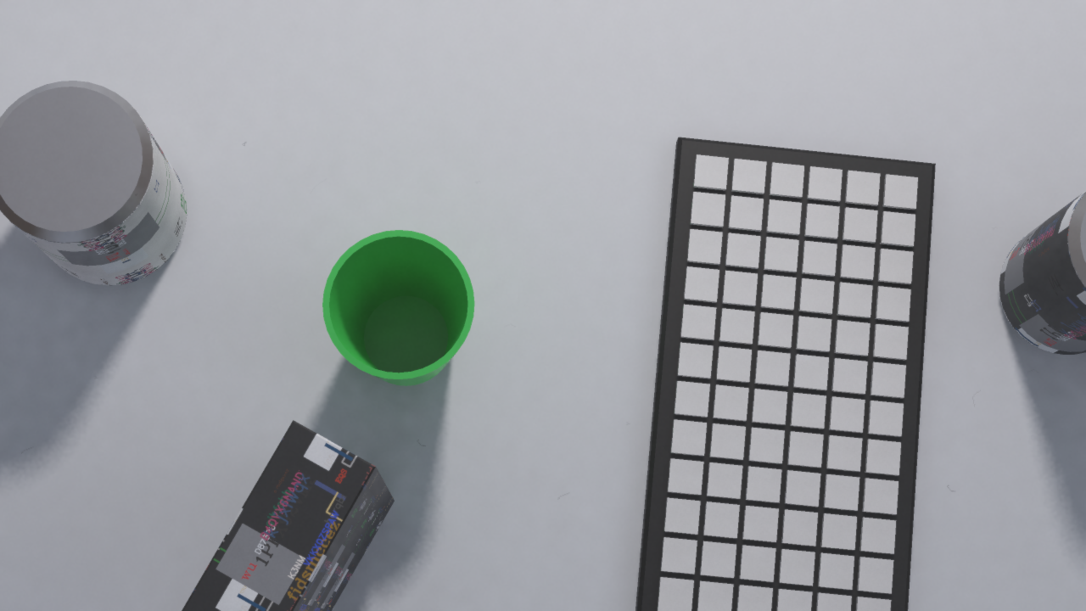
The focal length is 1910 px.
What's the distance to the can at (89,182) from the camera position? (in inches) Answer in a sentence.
The can at (89,182) sits 33.2 in from the camera.
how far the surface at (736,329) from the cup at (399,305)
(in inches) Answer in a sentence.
The distance of the surface at (736,329) from the cup at (399,305) is about 6.5 in.
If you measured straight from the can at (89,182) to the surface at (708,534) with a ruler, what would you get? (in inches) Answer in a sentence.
Going straight from the can at (89,182) to the surface at (708,534) covers 13.1 in.
